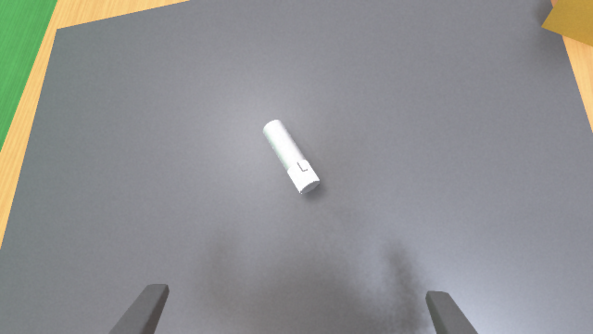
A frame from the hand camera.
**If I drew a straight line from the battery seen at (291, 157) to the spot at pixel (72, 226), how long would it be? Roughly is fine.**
7 in

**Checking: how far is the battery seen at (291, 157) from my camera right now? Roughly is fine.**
8 in

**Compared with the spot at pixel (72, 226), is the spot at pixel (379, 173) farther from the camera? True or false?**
False

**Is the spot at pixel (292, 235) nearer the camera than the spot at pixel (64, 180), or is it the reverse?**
The spot at pixel (292, 235)

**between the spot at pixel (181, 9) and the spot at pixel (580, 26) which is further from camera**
The spot at pixel (181, 9)

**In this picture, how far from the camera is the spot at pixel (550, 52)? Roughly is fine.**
8 in

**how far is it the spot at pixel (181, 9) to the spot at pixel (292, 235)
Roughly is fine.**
9 in

